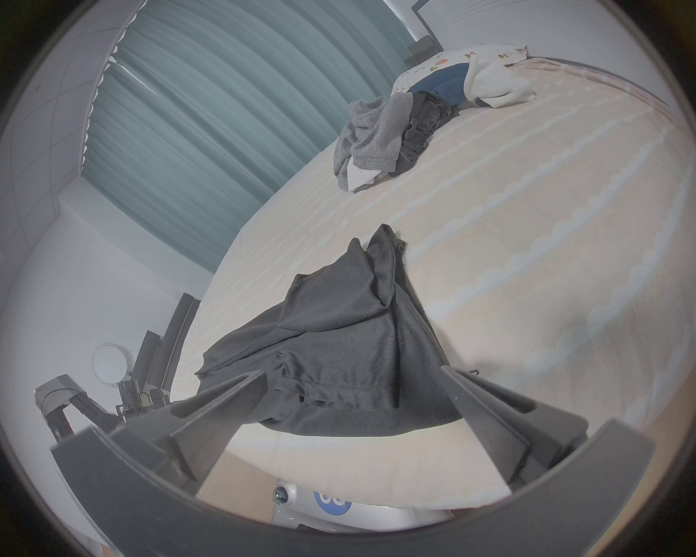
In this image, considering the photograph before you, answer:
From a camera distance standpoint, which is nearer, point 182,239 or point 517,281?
point 517,281

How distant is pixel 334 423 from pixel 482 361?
0.134 metres

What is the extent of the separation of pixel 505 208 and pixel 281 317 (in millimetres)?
317

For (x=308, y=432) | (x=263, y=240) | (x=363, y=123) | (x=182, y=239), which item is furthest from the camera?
(x=182, y=239)

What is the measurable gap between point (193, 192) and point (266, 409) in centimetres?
217.0

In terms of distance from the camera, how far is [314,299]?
0.246 m

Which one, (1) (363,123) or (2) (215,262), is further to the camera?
(2) (215,262)

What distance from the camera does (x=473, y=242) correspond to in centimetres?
16.0

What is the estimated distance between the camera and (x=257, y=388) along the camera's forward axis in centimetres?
7.9

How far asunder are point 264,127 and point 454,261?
1.699m

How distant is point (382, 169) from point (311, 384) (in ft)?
1.100

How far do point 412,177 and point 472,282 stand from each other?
218mm

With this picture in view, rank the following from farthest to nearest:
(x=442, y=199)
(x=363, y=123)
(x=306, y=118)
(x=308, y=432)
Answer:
(x=306, y=118) → (x=363, y=123) → (x=442, y=199) → (x=308, y=432)

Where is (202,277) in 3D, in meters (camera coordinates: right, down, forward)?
(-1.990, -0.021, 2.178)

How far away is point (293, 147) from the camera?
1.298 metres

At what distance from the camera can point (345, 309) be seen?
19.3 cm

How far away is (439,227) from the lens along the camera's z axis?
7.73 inches

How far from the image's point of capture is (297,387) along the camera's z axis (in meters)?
0.179

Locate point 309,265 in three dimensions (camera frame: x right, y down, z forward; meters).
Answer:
(-0.069, -0.024, 0.336)

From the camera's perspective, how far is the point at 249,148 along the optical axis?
4.111 ft

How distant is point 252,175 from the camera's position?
1432 mm

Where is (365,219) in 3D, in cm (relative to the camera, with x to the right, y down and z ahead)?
(3.0, -9.7, 29.9)

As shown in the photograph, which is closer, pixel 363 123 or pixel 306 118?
pixel 363 123
